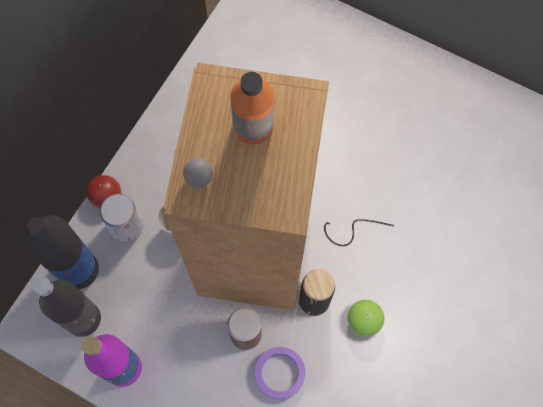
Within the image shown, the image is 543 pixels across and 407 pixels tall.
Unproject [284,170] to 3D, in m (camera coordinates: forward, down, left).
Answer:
(1.091, -0.050, -0.019)

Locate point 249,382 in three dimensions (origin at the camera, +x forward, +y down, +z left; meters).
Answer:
(1.510, 0.368, 0.044)

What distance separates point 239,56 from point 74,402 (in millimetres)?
1314

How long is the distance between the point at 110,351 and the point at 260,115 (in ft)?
1.795

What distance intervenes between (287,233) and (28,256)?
1089 mm

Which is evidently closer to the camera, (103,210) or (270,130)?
(270,130)

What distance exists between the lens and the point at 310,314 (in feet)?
5.057

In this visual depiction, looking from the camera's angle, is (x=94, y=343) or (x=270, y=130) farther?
(x=94, y=343)

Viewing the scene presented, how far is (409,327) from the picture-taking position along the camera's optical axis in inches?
61.05

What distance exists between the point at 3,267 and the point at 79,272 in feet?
1.453

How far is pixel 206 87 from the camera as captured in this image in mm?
1136

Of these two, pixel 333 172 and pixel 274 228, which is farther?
pixel 333 172

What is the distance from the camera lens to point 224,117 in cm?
111.9

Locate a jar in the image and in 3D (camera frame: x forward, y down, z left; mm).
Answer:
(316, 292), at (1419, 171, -87)

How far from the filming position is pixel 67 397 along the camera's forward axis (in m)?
2.408

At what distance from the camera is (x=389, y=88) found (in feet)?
5.714

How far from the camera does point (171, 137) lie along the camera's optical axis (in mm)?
1695

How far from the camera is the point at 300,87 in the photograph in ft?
3.731
